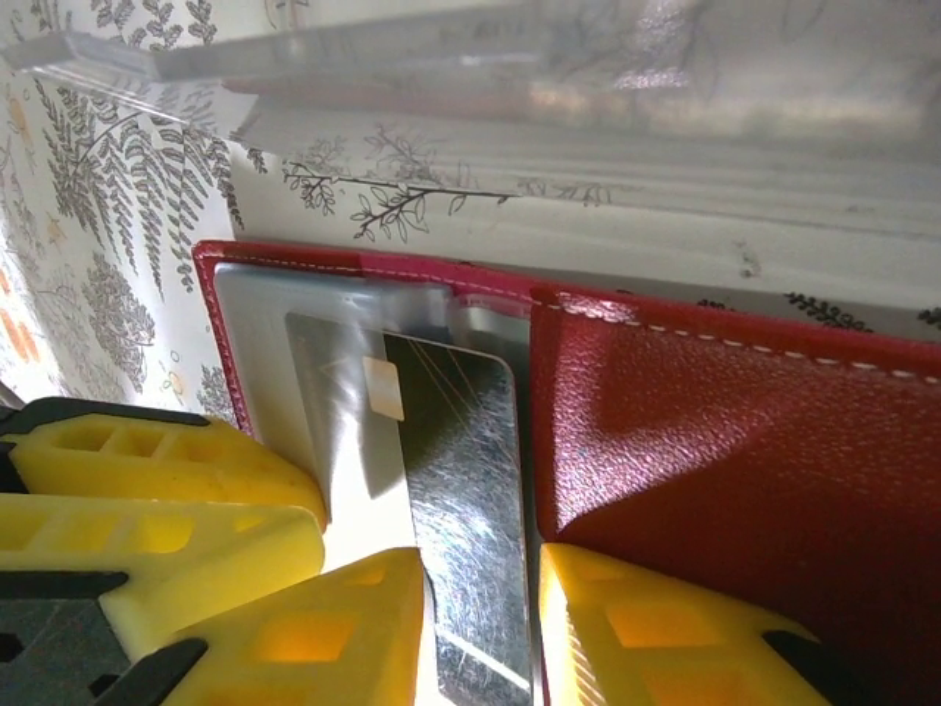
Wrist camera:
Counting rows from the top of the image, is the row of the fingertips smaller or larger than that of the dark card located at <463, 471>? larger
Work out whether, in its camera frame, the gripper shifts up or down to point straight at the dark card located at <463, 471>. up
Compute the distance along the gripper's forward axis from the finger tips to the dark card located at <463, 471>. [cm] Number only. 1.2
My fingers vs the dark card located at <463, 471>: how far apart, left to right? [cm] left: 0.3
